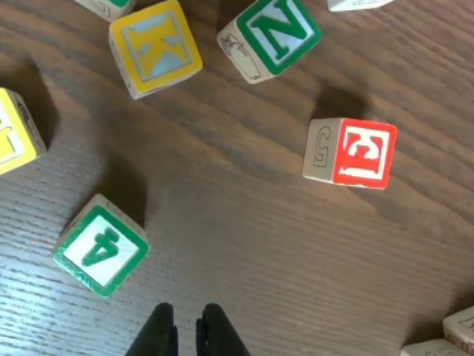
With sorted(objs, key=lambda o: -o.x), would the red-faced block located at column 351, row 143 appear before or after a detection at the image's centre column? before
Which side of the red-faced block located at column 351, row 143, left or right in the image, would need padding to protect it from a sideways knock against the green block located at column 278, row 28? left
